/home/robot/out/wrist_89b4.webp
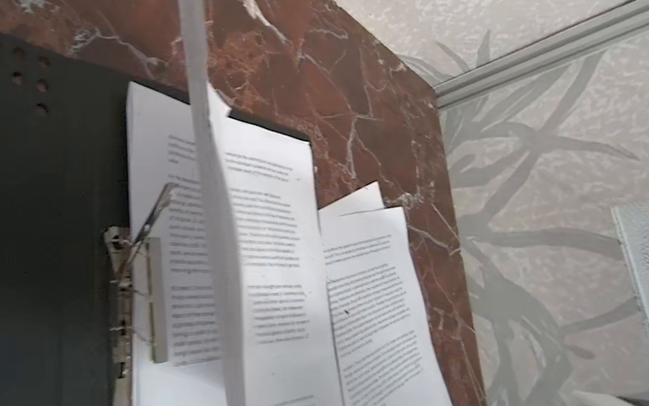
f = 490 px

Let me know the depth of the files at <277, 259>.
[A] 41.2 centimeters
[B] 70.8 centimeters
A
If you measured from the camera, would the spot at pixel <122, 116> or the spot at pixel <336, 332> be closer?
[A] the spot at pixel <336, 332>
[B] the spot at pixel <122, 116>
B
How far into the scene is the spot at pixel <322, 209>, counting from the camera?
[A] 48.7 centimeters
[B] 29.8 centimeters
A
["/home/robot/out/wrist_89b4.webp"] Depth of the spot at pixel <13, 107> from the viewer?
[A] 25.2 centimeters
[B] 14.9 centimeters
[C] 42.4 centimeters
A
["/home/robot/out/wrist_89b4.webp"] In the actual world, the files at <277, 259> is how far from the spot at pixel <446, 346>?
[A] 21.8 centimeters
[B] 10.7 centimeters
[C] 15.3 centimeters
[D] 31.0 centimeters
D
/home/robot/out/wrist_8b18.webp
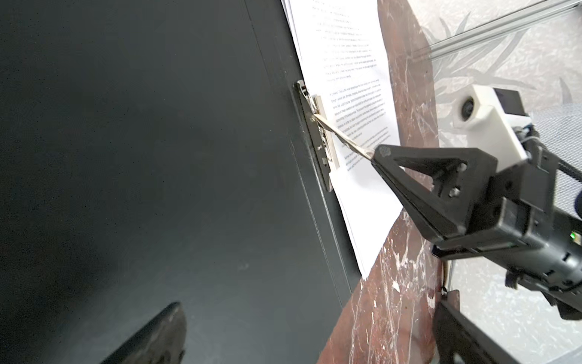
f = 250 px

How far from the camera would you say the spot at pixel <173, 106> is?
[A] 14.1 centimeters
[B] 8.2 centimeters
A
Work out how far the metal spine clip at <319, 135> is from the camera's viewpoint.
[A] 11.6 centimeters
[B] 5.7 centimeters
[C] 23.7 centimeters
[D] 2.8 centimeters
C
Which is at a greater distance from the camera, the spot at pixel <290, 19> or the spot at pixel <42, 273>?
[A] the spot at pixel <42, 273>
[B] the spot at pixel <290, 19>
B
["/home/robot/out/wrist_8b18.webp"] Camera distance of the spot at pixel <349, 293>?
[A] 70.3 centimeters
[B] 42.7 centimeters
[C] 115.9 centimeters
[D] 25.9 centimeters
D
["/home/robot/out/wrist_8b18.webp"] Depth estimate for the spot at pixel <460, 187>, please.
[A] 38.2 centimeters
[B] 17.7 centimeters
B
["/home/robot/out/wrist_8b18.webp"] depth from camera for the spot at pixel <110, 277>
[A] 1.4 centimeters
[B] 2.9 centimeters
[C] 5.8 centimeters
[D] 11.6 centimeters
D
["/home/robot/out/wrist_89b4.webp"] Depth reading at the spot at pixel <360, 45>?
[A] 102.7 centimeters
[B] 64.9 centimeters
B
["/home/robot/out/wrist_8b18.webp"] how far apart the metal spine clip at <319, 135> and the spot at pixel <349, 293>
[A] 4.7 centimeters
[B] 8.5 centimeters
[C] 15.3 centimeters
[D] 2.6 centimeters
C
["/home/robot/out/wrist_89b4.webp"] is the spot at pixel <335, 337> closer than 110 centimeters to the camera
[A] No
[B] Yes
B
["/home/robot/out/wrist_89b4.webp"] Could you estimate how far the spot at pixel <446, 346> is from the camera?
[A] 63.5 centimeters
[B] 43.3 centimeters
A
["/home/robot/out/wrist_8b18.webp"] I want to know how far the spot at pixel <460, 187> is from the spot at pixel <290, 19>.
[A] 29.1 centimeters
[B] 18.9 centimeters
B
